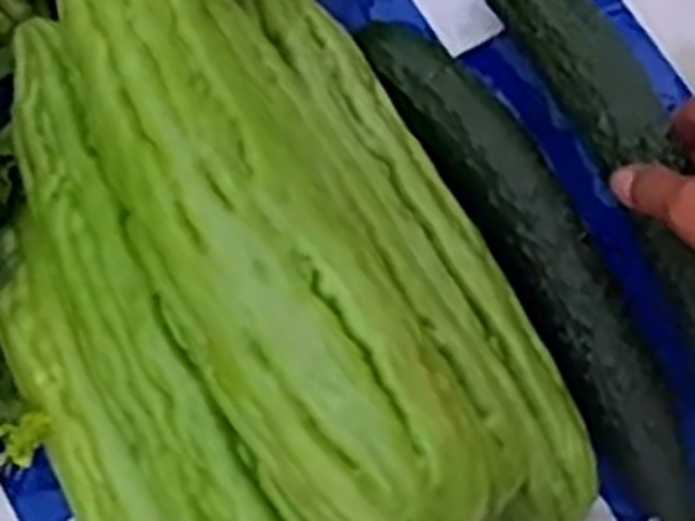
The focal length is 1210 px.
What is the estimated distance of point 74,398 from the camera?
50.7cm

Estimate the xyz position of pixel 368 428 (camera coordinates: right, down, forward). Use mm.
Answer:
(7, 54, 385)

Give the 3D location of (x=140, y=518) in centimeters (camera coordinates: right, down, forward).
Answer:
(-8.4, 10.5, 49.8)

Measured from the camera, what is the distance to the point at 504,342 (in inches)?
20.14

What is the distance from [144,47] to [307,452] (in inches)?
6.16

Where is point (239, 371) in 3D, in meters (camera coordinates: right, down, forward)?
(-0.035, 0.036, 0.396)

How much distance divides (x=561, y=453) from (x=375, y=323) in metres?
0.14

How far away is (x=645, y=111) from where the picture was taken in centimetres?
55.1

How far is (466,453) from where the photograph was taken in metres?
0.40

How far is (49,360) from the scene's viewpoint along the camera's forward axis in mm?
513

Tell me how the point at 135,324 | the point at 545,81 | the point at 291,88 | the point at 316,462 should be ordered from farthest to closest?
the point at 545,81 → the point at 291,88 → the point at 135,324 → the point at 316,462

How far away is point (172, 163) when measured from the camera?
412 millimetres

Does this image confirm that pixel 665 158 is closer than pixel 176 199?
No

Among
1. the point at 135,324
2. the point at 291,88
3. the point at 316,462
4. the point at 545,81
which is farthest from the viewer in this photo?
the point at 545,81

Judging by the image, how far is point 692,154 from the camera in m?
0.55

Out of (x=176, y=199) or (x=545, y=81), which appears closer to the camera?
(x=176, y=199)

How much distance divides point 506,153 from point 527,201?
25mm

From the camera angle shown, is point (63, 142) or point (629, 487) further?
point (629, 487)

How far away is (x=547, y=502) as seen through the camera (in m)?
0.49

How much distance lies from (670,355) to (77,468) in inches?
10.65

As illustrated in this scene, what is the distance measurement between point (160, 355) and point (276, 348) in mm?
77

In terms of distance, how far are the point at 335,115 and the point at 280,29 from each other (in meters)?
0.05

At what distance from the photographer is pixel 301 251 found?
1.321 ft
